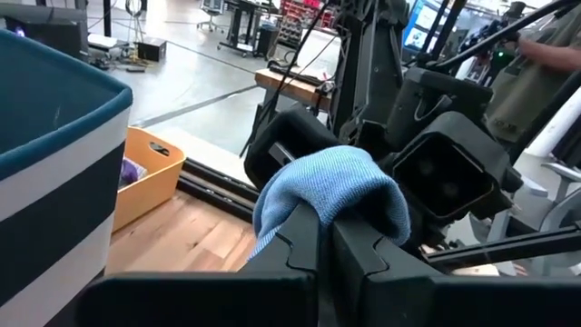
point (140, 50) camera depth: 314.2 centimetres
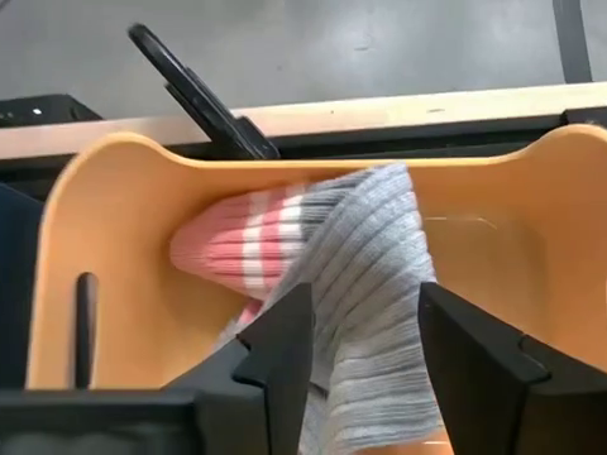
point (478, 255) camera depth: 18.8 centimetres
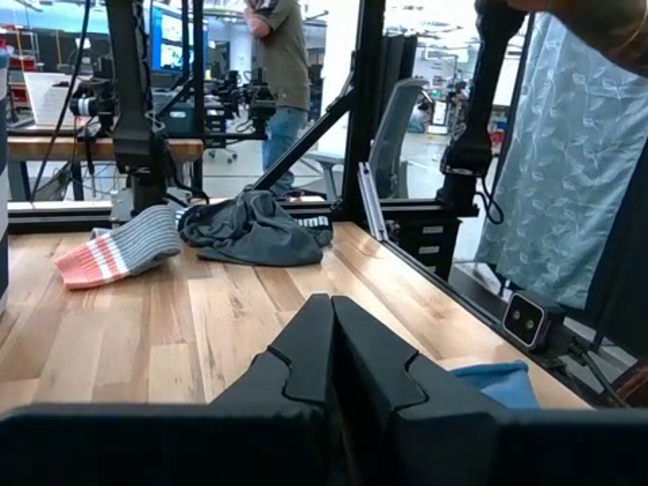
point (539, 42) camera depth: 243.9 centimetres
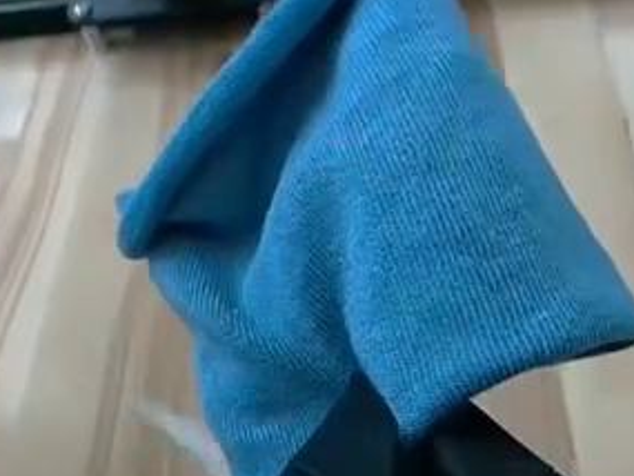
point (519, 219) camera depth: 8.9 centimetres
